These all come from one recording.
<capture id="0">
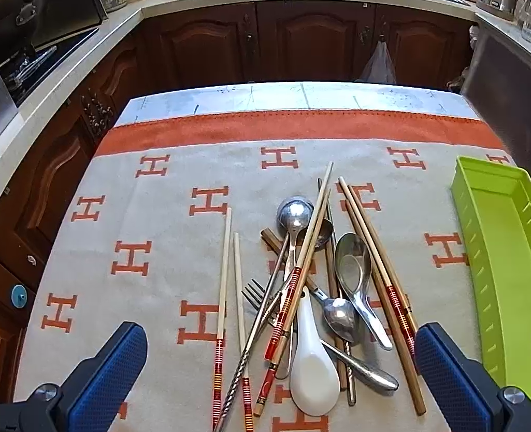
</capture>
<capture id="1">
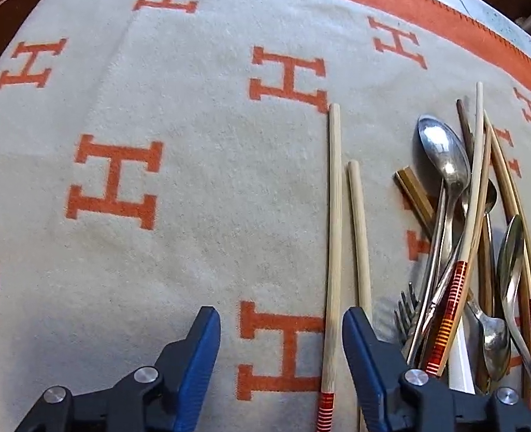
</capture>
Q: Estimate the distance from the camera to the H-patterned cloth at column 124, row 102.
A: 14.4 centimetres
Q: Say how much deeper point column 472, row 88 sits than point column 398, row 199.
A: 4.6 centimetres
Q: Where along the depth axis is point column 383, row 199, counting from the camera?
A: 15.3 centimetres
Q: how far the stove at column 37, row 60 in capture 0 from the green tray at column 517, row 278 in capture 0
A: 102.7 centimetres
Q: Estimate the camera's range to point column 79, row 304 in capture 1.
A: 11.4 centimetres
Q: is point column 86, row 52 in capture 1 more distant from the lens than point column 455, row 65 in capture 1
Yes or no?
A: no
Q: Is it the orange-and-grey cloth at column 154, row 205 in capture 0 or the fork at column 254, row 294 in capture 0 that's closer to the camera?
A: the fork
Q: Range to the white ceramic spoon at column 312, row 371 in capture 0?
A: 22.7 centimetres
